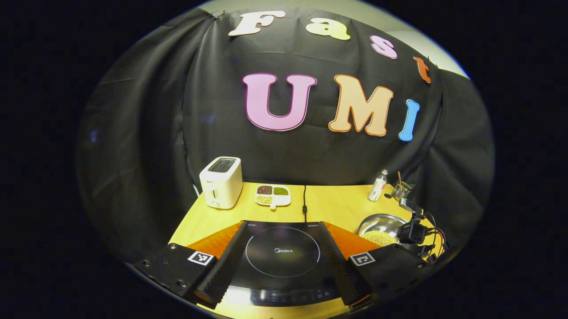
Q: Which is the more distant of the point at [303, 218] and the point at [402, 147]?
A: Given the point at [303, 218] and the point at [402, 147], the farther one from the lens is the point at [402, 147].
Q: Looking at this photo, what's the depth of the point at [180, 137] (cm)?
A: The point at [180, 137] has a depth from the camera of 57.2 cm.
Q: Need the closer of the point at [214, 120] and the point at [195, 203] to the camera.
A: Looking at the point at [214, 120] and the point at [195, 203], what sits nearer the lens is the point at [195, 203].
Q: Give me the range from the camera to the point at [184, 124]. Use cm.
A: The camera is separated from the point at [184, 124] by 55.8 cm.
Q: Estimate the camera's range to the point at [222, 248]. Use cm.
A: The camera is separated from the point at [222, 248] by 8.5 cm.
